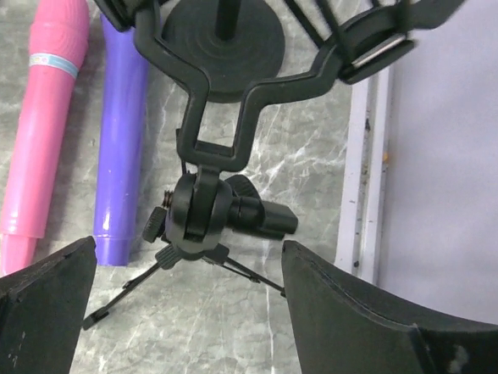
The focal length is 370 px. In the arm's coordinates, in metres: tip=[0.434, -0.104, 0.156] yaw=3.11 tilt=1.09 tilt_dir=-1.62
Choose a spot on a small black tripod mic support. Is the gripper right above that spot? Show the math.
Small black tripod mic support: pixel (207, 213)
Where the gripper would land: (186, 248)
Gap right in the picture ≈ 0.006 m
Gap up in the picture ≈ 0.005 m
Picture right, in the arm's axes = (cos(yaw), sin(yaw)) = (cos(3.11), sin(3.11)) = (-1.000, 0.032)
Picture up, in the arm's axes = (-sin(yaw), cos(yaw)) = (-0.032, -1.000)
Move = gap right * picture right + gap up * picture up = 0.006 * (-1.000, 0.032) + 0.005 * (-0.032, -1.000) = (-0.006, -0.005) m
Goal = tip + move = (0.434, -0.104) + (-0.006, -0.005) = (0.428, -0.109) m
Length of the move = sqrt((-0.006)^2 + (-0.005)^2) = 0.008 m
Lined up (within 0.02 m)? 0.008 < 0.02, so yes
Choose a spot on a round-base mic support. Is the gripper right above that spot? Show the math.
Round-base mic support: pixel (224, 35)
Where the gripper would land: (186, 248)
Gap right in the picture ≈ 0.029 m
Gap up in the picture ≈ 0.189 m
Picture right, in the arm's axes = (cos(yaw), sin(yaw)) = (cos(3.11), sin(3.11)) = (-1.000, 0.032)
Picture up, in the arm's axes = (-sin(yaw), cos(yaw)) = (-0.032, -1.000)
Move = gap right * picture right + gap up * picture up = 0.029 * (-1.000, 0.032) + 0.189 * (-0.032, -1.000) = (-0.035, -0.188) m
Goal = tip + move = (0.434, -0.104) + (-0.035, -0.188) = (0.399, -0.292) m
Length of the move = sqrt((-0.035)^2 + (-0.188)^2) = 0.191 m
Lined up (within 0.02 m)? 0.191 >= 0.02, so no
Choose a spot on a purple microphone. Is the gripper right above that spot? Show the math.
Purple microphone: pixel (121, 144)
Where the gripper would land: (186, 248)
Gap right in the picture ≈ -0.052 m
Gap up in the picture ≈ 0.088 m
Picture right, in the arm's axes = (cos(yaw), sin(yaw)) = (cos(3.11), sin(3.11)) = (-1.000, 0.032)
Picture up, in the arm's axes = (-sin(yaw), cos(yaw)) = (-0.032, -1.000)
Move = gap right * picture right + gap up * picture up = -0.052 * (-1.000, 0.032) + 0.088 * (-0.032, -1.000) = (0.049, -0.090) m
Goal = tip + move = (0.434, -0.104) + (0.049, -0.090) = (0.483, -0.194) m
Length of the move = sqrt(0.049^2 + (-0.090)^2) = 0.102 m
Lined up (within 0.02 m)? 0.102 >= 0.02, so no
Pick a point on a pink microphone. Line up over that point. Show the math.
Pink microphone: pixel (42, 144)
Where the gripper would land: (186, 248)
Gap right in the picture ≈ -0.112 m
Gap up in the picture ≈ 0.088 m
Picture right, in the arm's axes = (cos(yaw), sin(yaw)) = (cos(3.11), sin(3.11)) = (-1.000, 0.032)
Picture up, in the arm's axes = (-sin(yaw), cos(yaw)) = (-0.032, -1.000)
Move = gap right * picture right + gap up * picture up = -0.112 * (-1.000, 0.032) + 0.088 * (-0.032, -1.000) = (0.109, -0.092) m
Goal = tip + move = (0.434, -0.104) + (0.109, -0.092) = (0.543, -0.196) m
Length of the move = sqrt(0.109^2 + (-0.092)^2) = 0.143 m
Lined up to begin with (within 0.02 m)? 0.143 >= 0.02, so no
